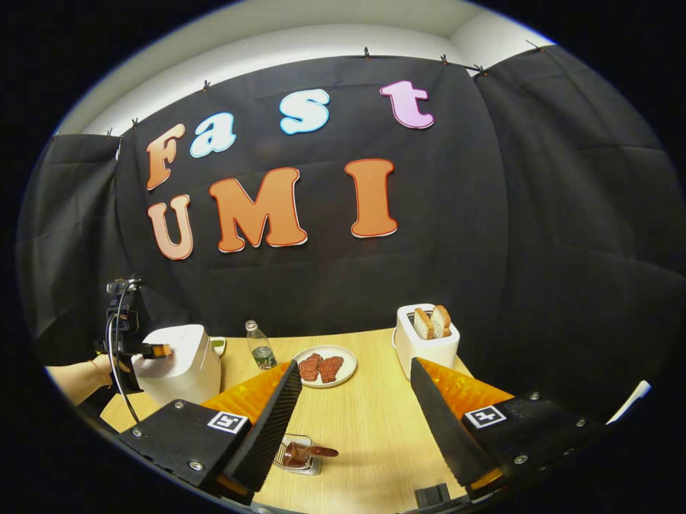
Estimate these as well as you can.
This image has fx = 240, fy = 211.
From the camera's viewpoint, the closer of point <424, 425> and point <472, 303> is point <424, 425>.
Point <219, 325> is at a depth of eighty-nine centimetres.
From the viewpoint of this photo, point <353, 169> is seventy-four centimetres away.
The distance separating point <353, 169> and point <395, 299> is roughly fifty-six centimetres.
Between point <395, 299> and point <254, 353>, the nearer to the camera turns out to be point <254, 353>.
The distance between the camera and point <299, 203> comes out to seventy-six centimetres.
